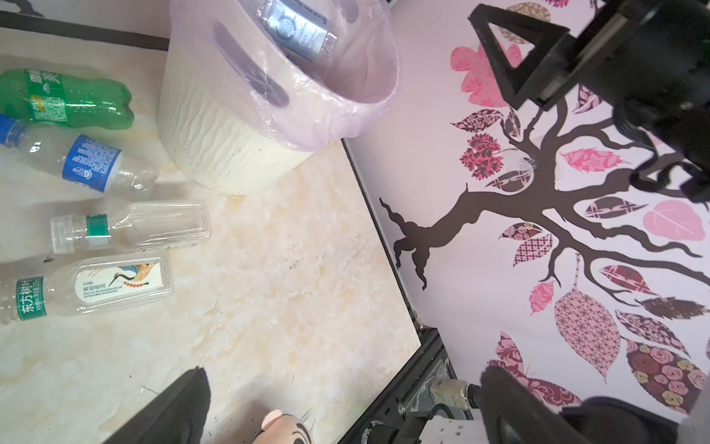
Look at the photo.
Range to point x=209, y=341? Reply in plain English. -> Looks like 41.0cm.
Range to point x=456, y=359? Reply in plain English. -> Looks like 75.8cm.
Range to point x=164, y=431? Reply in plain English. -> Looks like 7.3cm.
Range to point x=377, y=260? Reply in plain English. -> Looks like 70.0cm.
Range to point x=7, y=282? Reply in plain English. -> Looks like 28.7cm.
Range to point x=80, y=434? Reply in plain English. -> Looks like 30.1cm.
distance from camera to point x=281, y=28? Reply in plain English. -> Its depth is about 39.2cm.
